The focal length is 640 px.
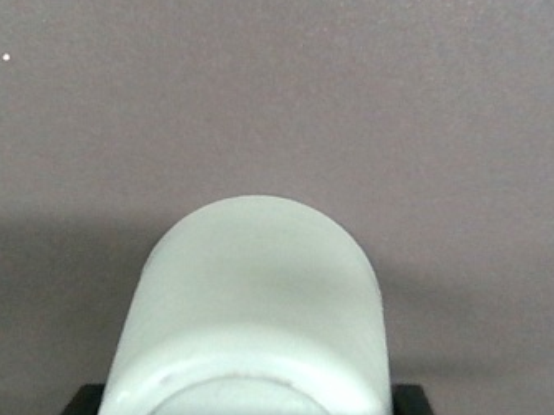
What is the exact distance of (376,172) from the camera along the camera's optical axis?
189 millimetres

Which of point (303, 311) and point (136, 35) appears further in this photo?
point (136, 35)

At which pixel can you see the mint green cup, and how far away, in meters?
(243,409), 0.118 meters

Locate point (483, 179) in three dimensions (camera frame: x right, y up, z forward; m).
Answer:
(0.061, 0.008, 0.190)

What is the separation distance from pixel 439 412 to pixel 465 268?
0.155 ft

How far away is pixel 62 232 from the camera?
0.192m

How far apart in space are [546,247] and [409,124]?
0.057 metres

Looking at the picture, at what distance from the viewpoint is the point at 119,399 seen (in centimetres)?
12.0

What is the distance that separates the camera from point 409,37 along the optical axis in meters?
0.182

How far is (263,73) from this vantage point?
0.604 ft

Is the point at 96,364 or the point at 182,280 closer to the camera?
the point at 182,280

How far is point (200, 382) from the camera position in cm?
11.7

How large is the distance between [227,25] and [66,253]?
0.083 m

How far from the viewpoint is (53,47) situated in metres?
0.182

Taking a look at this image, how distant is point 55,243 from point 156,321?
7.4cm

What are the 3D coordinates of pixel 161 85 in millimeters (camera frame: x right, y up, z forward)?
(-33, 35, 184)

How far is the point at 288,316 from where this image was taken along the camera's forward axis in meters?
0.128

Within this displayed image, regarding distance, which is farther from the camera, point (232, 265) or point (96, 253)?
point (96, 253)
